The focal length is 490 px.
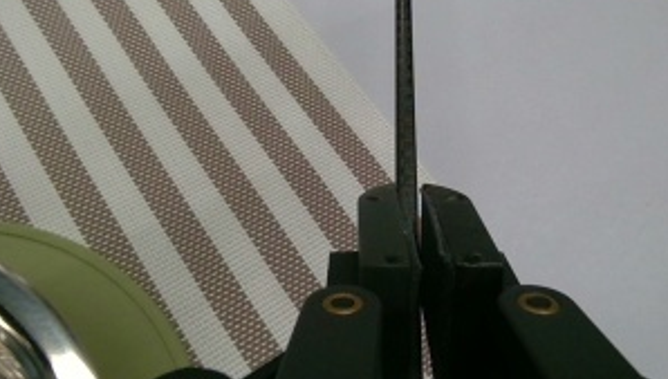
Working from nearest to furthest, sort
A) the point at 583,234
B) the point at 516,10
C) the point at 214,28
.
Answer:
1. the point at 583,234
2. the point at 214,28
3. the point at 516,10

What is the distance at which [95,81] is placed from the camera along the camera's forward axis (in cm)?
19.1

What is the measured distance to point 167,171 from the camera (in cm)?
17.8

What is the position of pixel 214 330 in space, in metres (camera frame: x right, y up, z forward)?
(-0.038, -0.045, 0.157)

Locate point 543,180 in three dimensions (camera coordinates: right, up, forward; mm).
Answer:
(86, 4, 193)

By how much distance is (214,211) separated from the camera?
0.571 ft

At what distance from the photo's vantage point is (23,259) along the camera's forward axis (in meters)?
0.157

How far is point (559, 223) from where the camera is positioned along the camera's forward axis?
185mm

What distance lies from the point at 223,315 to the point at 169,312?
0.67 inches

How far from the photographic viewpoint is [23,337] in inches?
4.17

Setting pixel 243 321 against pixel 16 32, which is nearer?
pixel 243 321

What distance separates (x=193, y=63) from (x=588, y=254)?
0.566 ft

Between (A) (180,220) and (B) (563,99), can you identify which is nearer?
(A) (180,220)

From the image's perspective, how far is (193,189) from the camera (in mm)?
177

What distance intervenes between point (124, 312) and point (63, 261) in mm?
26

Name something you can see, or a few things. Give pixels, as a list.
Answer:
- rod (404, 66)

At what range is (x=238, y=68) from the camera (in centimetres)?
20.0

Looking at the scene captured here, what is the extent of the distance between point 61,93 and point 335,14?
114mm
